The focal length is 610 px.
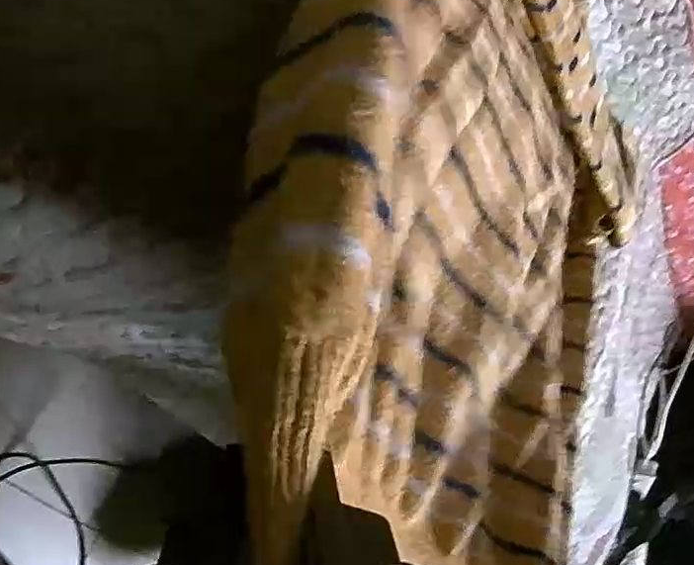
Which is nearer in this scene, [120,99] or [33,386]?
[120,99]

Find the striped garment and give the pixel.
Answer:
(411,192)

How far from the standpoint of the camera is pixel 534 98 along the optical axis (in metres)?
0.344

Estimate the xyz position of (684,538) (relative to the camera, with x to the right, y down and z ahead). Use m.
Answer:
(0.712, 0.513, 1.032)

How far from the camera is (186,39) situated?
0.188 metres

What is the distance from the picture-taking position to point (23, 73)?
6.37 inches

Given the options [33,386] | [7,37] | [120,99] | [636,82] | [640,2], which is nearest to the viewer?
[7,37]

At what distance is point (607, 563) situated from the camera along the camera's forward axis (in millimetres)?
883

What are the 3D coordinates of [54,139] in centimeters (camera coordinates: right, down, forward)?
(-9.4, -4.8, 17.7)

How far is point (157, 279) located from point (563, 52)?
0.996 ft

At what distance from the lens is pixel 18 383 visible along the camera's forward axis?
0.475 metres

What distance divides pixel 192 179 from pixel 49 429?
40.0 cm

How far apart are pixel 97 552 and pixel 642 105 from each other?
0.784 meters

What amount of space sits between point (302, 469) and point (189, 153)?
0.432 feet

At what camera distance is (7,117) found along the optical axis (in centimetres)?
16.6

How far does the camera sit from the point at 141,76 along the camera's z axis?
0.602 ft

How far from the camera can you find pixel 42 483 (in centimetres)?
48.6

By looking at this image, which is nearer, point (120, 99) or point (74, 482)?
point (120, 99)
